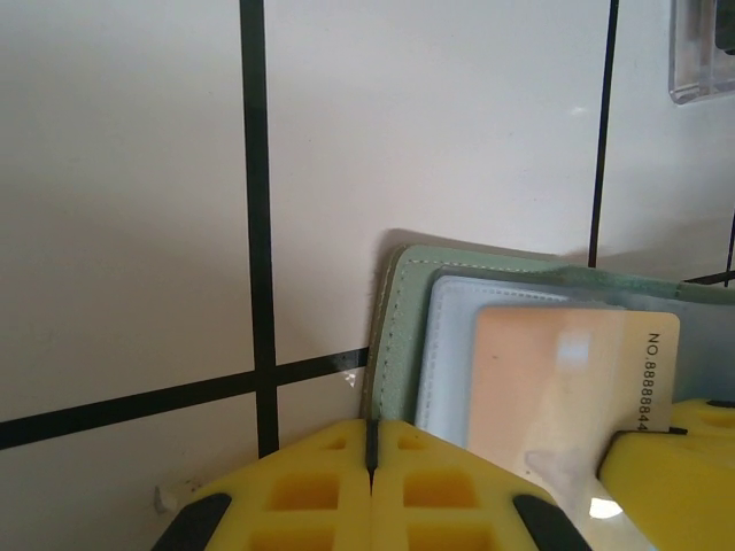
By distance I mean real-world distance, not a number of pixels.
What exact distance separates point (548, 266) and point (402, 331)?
0.05 metres

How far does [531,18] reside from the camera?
0.341 ft

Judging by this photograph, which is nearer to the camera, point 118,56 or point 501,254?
point 118,56

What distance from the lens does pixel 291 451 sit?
0.252 feet

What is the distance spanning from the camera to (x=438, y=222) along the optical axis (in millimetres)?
98

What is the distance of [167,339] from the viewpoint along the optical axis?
2.82 inches

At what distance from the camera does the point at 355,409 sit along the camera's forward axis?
0.09m

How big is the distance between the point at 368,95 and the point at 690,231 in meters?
0.14

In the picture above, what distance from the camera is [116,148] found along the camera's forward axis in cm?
6.4

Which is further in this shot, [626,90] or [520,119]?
[626,90]

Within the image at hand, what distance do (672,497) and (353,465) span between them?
7.7 cm

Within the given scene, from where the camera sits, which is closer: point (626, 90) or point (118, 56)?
point (118, 56)

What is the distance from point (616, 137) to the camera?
12.9 centimetres

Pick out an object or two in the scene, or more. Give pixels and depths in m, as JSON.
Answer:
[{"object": "card holder", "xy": [402, 334], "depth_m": 0.093}]

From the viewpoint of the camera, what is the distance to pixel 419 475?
7.0 centimetres

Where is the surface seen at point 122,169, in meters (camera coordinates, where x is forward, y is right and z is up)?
(0.065, -0.035, 0.016)

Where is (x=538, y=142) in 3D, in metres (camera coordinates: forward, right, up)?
(0.112, 0.043, 0.033)
